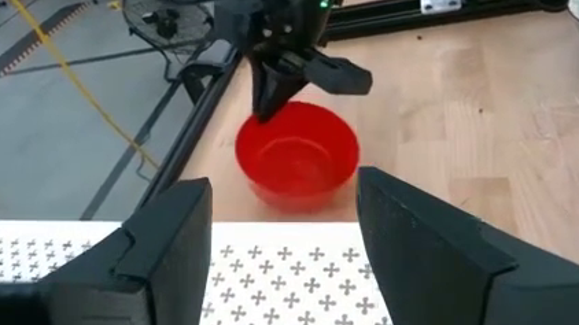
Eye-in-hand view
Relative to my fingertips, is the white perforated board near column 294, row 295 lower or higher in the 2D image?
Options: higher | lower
lower
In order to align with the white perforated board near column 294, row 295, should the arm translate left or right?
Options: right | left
right
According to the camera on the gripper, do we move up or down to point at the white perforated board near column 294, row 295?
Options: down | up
down
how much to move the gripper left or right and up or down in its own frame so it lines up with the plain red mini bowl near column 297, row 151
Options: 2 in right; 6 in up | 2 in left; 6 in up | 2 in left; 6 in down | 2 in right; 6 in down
2 in right; 6 in down
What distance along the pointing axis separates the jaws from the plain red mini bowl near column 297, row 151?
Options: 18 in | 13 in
13 in
